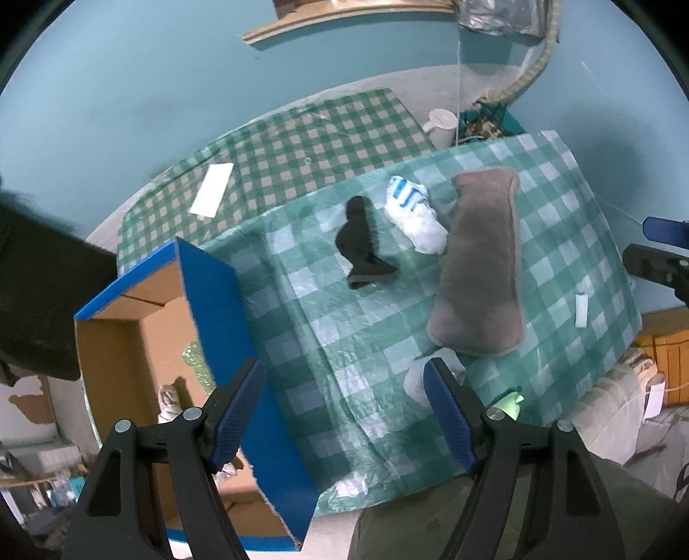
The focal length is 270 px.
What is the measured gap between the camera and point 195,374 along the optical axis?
0.912ft

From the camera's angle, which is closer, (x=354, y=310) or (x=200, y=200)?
(x=354, y=310)

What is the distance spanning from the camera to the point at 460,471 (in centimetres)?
23.3

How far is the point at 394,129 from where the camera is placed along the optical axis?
2.274ft

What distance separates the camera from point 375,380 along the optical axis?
0.27 m

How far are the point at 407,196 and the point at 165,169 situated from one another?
2.970 feet

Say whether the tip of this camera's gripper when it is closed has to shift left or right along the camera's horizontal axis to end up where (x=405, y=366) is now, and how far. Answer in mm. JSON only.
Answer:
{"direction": "right", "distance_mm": 67}

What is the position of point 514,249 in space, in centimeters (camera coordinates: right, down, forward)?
(18.5, -4.3, 23.9)

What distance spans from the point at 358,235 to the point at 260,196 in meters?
0.53

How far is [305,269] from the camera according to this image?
298 mm

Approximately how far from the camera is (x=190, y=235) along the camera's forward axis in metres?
0.72

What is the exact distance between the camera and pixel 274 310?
0.29 m

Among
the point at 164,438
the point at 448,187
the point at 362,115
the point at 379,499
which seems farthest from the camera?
the point at 362,115

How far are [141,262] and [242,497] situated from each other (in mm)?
310

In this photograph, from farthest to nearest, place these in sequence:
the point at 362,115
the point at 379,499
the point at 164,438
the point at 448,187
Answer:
1. the point at 362,115
2. the point at 448,187
3. the point at 379,499
4. the point at 164,438

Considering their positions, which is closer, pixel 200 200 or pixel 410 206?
pixel 410 206

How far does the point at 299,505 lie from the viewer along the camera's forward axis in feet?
0.61

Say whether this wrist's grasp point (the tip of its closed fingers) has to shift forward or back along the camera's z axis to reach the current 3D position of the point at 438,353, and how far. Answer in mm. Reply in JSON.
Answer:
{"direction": "forward", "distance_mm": 117}

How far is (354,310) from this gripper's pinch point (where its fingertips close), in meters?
0.15

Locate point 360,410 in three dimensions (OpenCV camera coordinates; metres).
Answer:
(0.019, 0.130, 0.263)

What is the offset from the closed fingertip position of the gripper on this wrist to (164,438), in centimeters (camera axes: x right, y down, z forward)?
(-5.7, 1.3, -7.0)

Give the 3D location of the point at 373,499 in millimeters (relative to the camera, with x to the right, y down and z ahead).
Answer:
(36, 247, 237)

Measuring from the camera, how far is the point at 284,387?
0.28m

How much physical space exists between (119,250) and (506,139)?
118.3cm

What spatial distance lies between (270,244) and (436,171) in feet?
0.76

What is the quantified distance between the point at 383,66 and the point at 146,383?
3.410 feet
